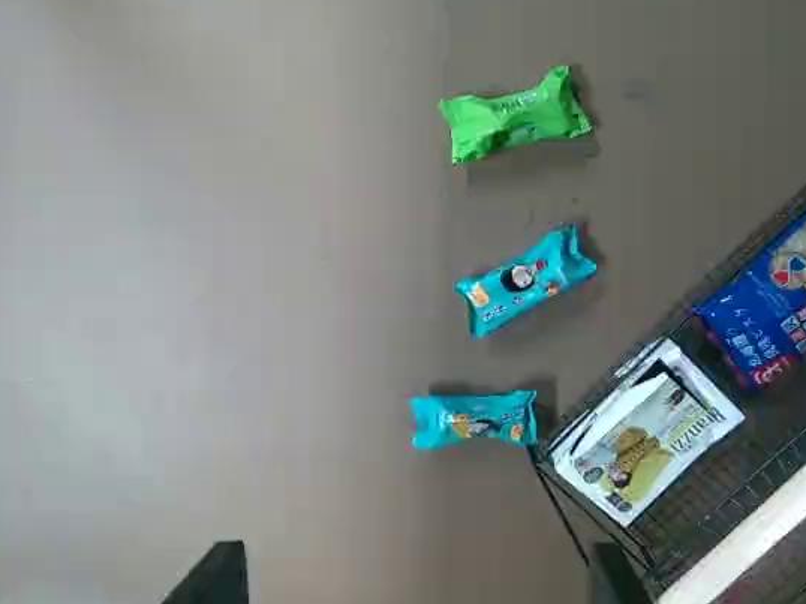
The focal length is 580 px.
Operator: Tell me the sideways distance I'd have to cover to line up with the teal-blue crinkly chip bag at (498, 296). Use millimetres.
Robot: right: 47 millimetres
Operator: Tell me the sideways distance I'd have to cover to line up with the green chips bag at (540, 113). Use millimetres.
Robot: right: 81 millimetres
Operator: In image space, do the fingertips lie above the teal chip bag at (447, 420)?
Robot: no
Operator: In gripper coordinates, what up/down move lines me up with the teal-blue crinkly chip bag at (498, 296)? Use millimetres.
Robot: up: 55 millimetres
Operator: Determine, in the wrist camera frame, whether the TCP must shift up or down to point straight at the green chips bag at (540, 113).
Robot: up
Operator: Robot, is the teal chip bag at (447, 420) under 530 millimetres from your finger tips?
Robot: yes
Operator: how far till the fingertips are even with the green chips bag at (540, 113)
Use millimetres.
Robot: approx. 368 millimetres
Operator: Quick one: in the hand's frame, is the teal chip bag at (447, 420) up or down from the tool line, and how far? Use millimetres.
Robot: down: 63 millimetres
